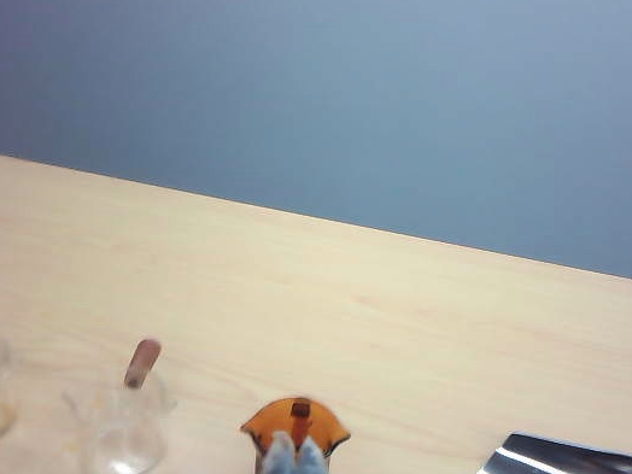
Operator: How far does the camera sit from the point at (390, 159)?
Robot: 172.6cm
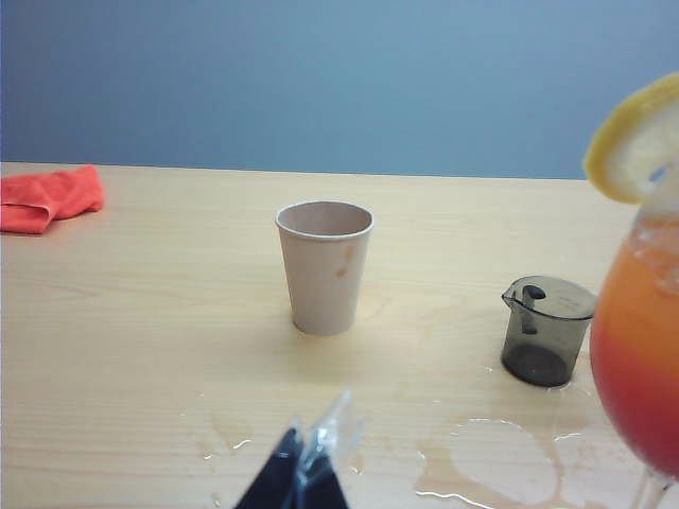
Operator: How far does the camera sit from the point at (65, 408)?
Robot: 31.4cm
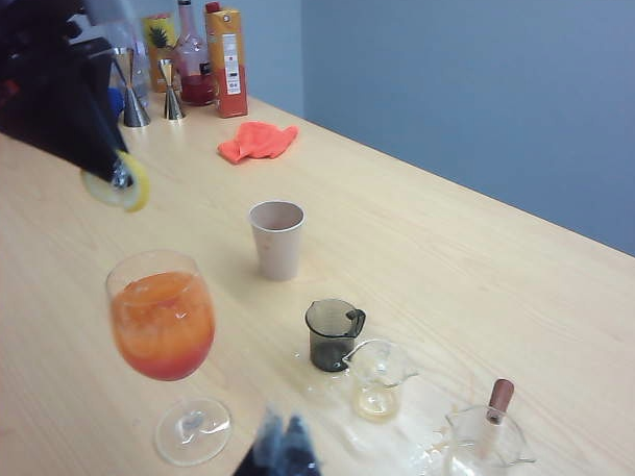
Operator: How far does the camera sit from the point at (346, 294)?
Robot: 63.8cm
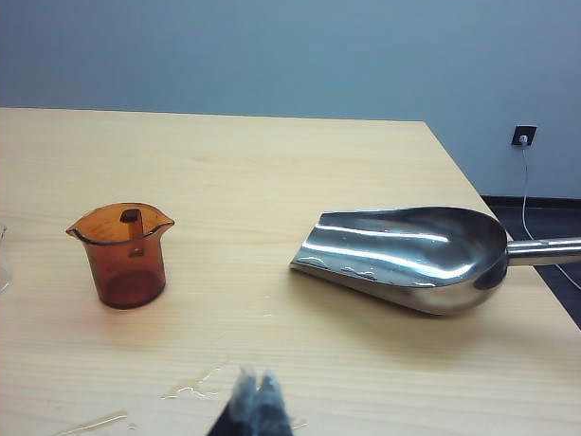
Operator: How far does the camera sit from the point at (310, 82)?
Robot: 169.3cm
